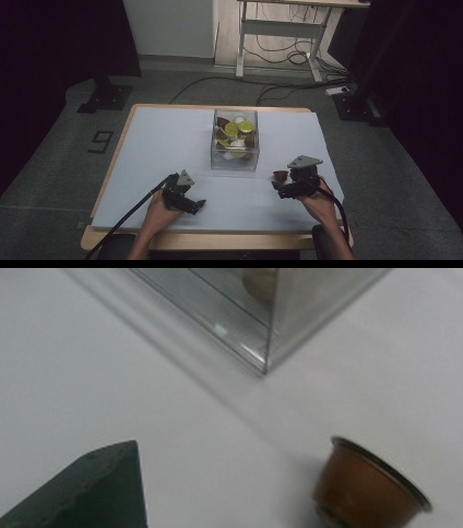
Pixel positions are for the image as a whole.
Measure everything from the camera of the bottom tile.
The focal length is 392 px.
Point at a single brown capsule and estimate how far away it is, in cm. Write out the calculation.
Location: (370, 491)
Edges: (322, 471), (400, 527)
Size in pixels = sqrt((400 - 322)**2 + (527 - 471)**2) = 96 px
True size ~ 4.0 cm
Depth = focal length * true size / size in pixels = 392 * 4.0 / 96 = 16.3 cm
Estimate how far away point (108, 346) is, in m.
0.223
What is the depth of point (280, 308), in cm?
18.5
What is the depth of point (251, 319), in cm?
24.4
